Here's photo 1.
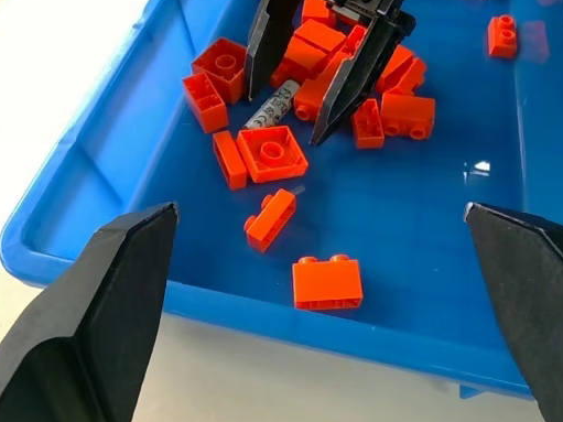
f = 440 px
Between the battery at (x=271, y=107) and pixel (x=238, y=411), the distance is 14.9 cm.
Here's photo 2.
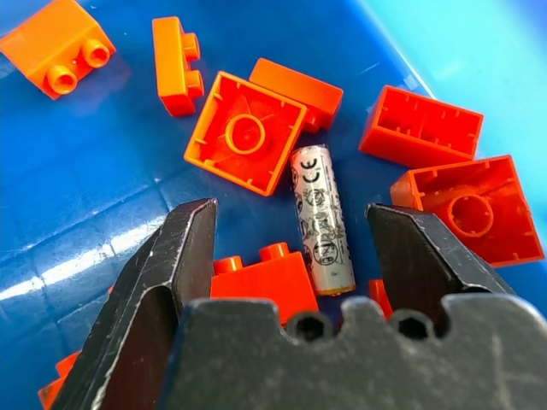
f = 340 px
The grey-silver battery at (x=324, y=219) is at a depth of 12.2 cm.
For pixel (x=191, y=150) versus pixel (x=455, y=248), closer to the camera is pixel (x=455, y=248).
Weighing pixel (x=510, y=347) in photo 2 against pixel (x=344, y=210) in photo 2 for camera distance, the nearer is pixel (x=510, y=347) in photo 2.
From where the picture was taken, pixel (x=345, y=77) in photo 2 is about 14.3 cm away.
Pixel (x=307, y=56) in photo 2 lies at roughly 14.5 cm from the camera.
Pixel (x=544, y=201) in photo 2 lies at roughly 13.3 cm from the camera.
